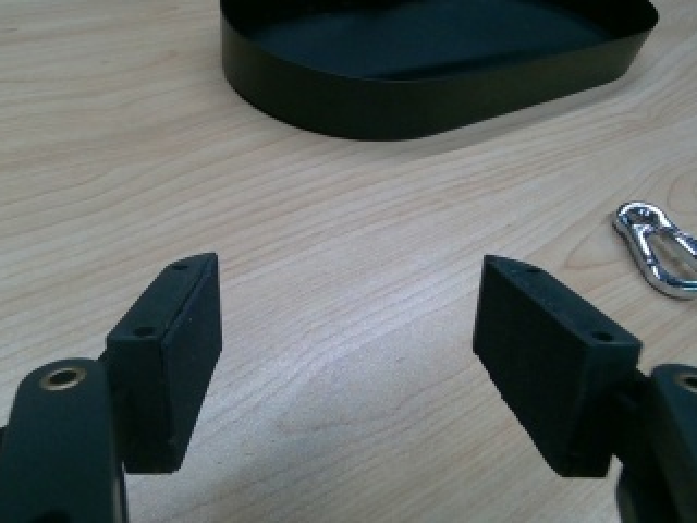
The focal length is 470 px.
<question>In terms of distance to the camera, which is greater: the snap hook near column 667, row 249 or point column 223, row 412?</question>
<answer>the snap hook near column 667, row 249</answer>
<question>As seen in the photo, which lies farther from the camera: point column 96, row 144 or point column 358, row 51?</question>
<answer>point column 358, row 51</answer>
<question>Camera-to-point column 44, row 123 range (cm)?</question>
<answer>approximately 20.6 centimeters</answer>
<question>Let me know whether point column 273, row 99 is farther from the camera than 48 centimeters.</question>
<answer>no</answer>
<question>How far does the snap hook near column 667, row 249 sit from point column 44, row 123 (cm)?</question>
<answer>approximately 27.9 centimeters</answer>
<question>depth of point column 417, row 88
Answer in cm.</question>
<answer>approximately 21.8 centimeters</answer>
<question>distance from camera to point column 349, row 203 (cm)?</question>
<answer>approximately 19.9 centimeters</answer>
